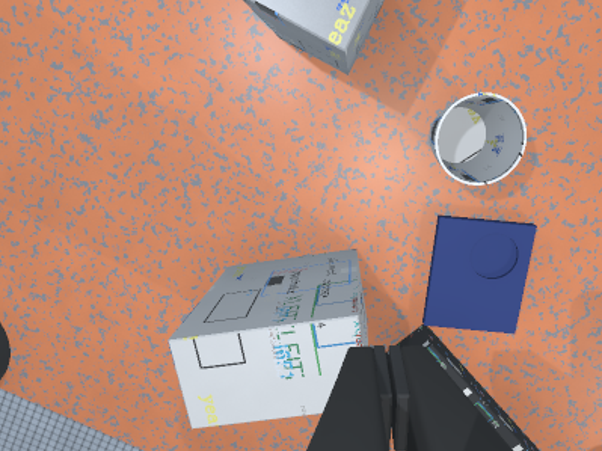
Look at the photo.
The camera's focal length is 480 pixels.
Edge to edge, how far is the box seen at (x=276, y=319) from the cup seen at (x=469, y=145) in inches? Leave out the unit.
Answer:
3.1
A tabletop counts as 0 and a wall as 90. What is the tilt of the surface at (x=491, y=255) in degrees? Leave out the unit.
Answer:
0
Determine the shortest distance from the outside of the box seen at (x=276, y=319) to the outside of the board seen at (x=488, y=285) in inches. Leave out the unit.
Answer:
1.7
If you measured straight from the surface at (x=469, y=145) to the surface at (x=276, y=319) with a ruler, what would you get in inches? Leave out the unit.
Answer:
7.0
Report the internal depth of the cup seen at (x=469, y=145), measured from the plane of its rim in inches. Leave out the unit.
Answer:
2.3
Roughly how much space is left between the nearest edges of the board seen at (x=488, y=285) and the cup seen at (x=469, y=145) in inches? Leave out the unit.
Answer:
1.4
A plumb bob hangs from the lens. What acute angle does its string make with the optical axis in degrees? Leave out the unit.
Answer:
14
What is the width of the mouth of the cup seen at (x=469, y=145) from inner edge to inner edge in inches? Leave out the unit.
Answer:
1.9
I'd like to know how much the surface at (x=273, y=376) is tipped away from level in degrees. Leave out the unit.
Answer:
0
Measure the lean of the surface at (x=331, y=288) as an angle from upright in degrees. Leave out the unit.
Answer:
0
